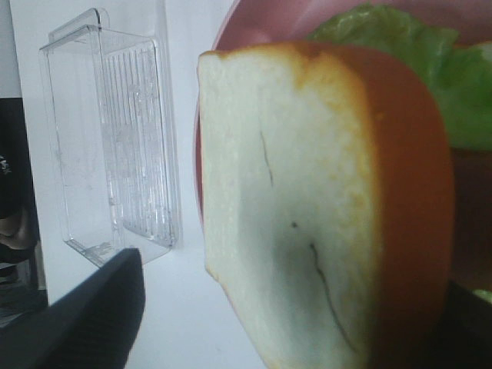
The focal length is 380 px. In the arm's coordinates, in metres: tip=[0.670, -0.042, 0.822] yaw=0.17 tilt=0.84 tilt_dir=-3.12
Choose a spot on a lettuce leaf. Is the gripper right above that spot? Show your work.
Lettuce leaf: pixel (457, 73)
Spot straight below the gripper: (381, 208)
Gap right in the image: about 0.033 m
Gap up in the image: about 0.060 m
Image right, in the arm's axes = (cos(yaw), sin(yaw)) = (cos(0.17), sin(0.17)) = (0.986, 0.169)
Image up, in the arm's axes = (-sin(yaw), cos(yaw)) = (-0.169, 0.986)
Move = gap right * image right + gap up * image up = 0.033 * (0.986, 0.169) + 0.060 * (-0.169, 0.986) = (0.022, 0.065) m
Goal = tip + move = (0.670, -0.042) + (0.022, 0.065) = (0.692, 0.023) m
Length of the move = sqrt(0.022^2 + 0.065^2) = 0.069 m
Lined up (within 0.02 m)? 0.069 >= 0.02, so no
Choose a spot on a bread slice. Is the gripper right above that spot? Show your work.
Bread slice: pixel (327, 181)
Spot straight below the gripper: (381, 208)
Gap right in the image: about 0.035 m (measured in the arm's xy plane; from this camera angle, the point appears left of the landing spot)
Gap up in the image: about 0.040 m
Image right, in the arm's axes = (cos(yaw), sin(yaw)) = (cos(0.17), sin(0.17)) = (0.986, 0.169)
Image up, in the arm's axes = (-sin(yaw), cos(yaw)) = (-0.169, 0.986)
Move = gap right * image right + gap up * image up = 0.035 * (0.986, 0.169) + 0.040 * (-0.169, 0.986) = (0.028, 0.045) m
Goal = tip + move = (0.670, -0.042) + (0.028, 0.045) = (0.698, 0.003) m
Length of the move = sqrt(0.028^2 + 0.045^2) = 0.053 m
Lined up (within 0.02 m)? 0.053 >= 0.02, so no
